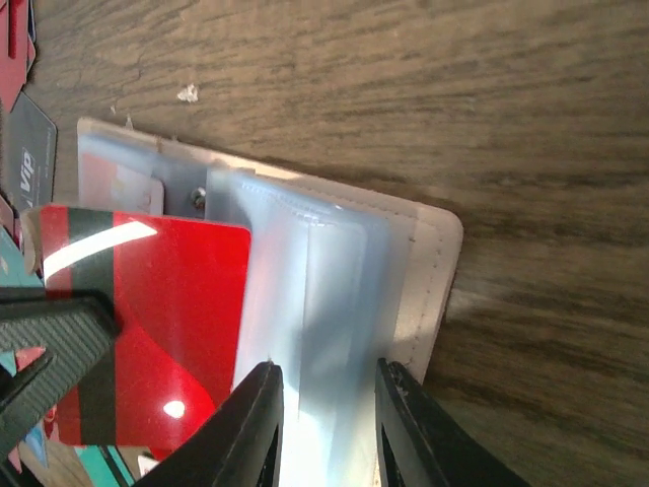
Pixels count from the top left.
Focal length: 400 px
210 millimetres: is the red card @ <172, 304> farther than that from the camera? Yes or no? No.
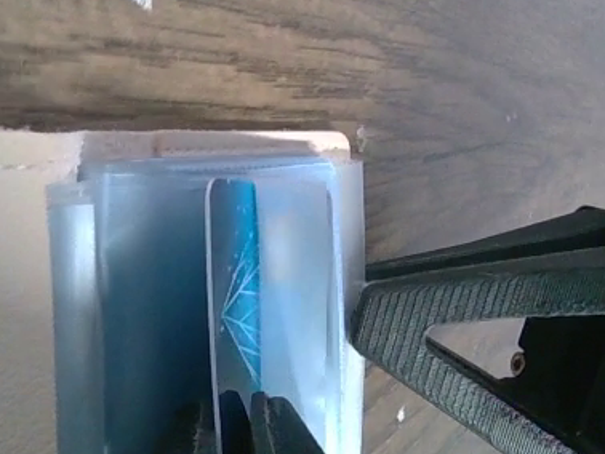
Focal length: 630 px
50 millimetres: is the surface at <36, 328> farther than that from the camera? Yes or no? Yes.
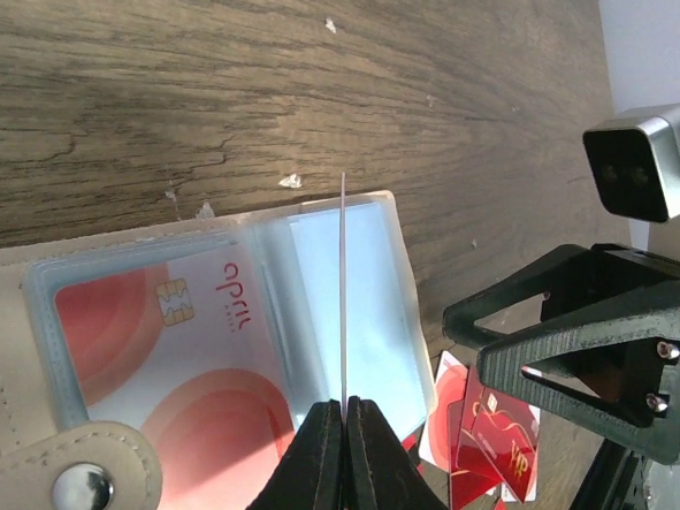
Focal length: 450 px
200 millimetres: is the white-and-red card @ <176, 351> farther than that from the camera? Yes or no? No.
